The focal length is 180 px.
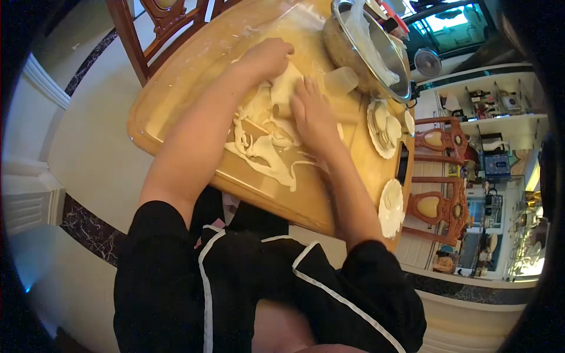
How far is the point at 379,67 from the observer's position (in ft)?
1.05

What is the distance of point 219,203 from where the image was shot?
0.59m

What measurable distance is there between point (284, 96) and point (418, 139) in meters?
1.55

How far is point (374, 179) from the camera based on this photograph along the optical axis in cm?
47.2

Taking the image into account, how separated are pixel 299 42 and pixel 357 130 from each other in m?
0.27

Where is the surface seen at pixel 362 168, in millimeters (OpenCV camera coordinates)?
(221, -23, 445)

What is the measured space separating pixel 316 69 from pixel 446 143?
1.49m

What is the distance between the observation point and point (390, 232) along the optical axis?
49.8 centimetres

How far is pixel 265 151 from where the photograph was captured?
30.0 centimetres

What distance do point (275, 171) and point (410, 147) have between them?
0.64 m

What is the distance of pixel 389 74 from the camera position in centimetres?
33.4

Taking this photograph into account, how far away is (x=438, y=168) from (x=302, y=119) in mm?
1535

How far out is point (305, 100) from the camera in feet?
1.01

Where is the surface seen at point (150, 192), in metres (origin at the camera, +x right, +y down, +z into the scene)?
(-0.159, 0.019, 0.182)

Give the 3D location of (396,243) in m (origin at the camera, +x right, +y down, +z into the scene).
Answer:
(0.474, 0.268, 0.581)

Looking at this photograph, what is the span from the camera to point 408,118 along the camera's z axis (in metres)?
0.53

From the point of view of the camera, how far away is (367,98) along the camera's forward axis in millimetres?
461
